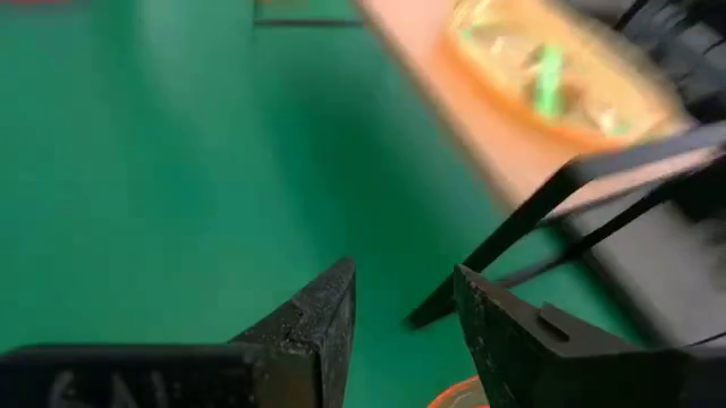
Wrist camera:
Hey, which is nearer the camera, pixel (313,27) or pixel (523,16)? pixel (523,16)
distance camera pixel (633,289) 343 mm
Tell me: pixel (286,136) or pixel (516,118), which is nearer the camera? pixel (516,118)
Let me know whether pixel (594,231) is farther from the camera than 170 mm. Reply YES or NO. YES
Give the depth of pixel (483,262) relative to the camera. 197 mm
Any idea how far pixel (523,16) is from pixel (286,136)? 218 mm
